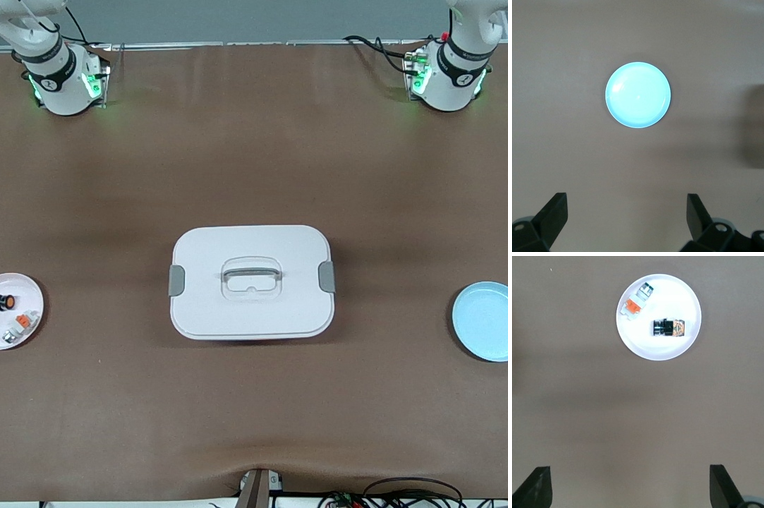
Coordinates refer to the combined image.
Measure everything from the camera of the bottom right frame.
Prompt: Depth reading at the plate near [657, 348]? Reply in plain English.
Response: About 61.0 cm.

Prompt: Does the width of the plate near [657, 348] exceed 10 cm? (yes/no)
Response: yes

